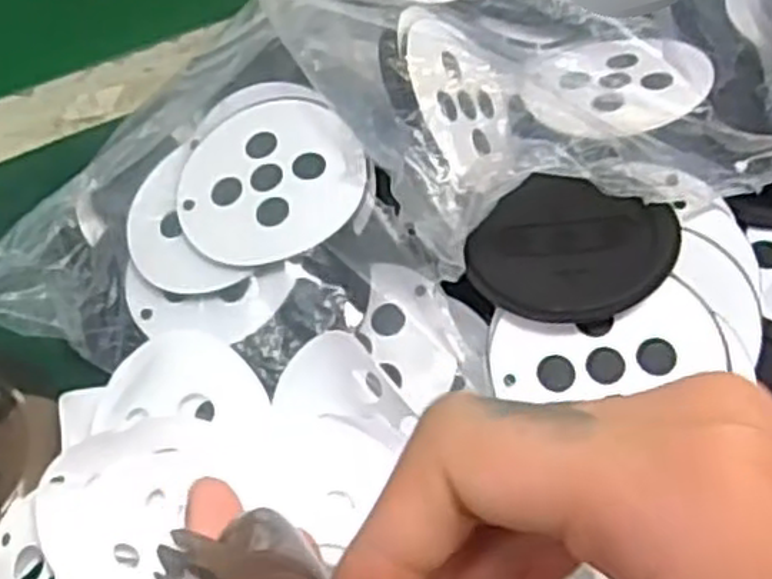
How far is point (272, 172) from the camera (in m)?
0.286
